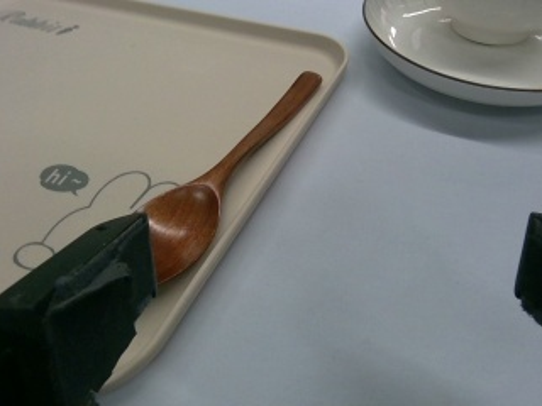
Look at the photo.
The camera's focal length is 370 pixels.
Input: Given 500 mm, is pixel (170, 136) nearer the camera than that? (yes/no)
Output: Yes
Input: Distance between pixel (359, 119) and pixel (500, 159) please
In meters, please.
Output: 0.085 m
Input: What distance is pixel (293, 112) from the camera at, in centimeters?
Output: 23.2 cm
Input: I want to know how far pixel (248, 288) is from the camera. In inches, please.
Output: 6.6 in
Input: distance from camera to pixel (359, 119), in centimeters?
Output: 23.0 cm
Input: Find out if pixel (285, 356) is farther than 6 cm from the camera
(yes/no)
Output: Yes
